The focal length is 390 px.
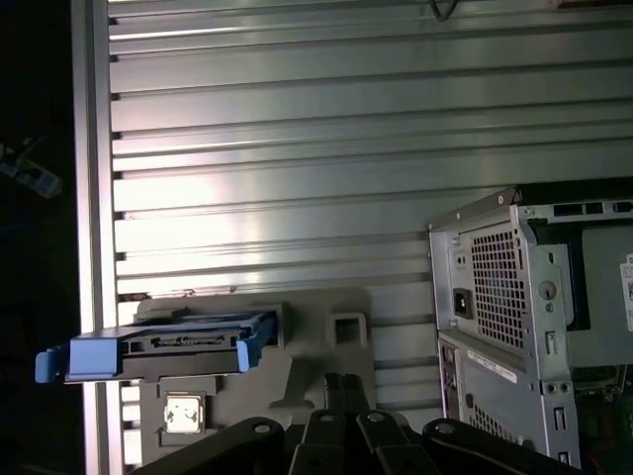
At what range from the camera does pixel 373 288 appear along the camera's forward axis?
37.1 cm

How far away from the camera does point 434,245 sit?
0.363 meters

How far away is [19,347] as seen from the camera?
1174 millimetres

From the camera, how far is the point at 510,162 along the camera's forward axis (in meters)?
0.380

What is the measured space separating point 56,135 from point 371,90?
1218 millimetres

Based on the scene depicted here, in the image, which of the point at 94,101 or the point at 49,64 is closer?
the point at 94,101

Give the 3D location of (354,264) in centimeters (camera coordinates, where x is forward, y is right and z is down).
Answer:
(37.3, 3.6, 2.1)

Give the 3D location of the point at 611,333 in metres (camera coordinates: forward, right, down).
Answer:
(0.213, 0.163, 0.050)

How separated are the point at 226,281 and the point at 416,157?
0.717 ft

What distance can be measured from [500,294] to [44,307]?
133.8 cm

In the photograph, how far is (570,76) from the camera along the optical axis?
38.5 cm

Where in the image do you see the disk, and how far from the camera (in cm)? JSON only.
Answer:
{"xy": [159, 357], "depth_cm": 21.4}

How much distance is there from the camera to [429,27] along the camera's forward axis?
38.8 cm

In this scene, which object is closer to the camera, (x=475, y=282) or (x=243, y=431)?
(x=243, y=431)

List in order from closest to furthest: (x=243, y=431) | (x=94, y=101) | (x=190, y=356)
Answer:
1. (x=243, y=431)
2. (x=190, y=356)
3. (x=94, y=101)

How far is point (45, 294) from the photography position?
1.184m

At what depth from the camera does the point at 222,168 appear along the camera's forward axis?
37.9cm

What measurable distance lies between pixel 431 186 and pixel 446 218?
0.227 feet
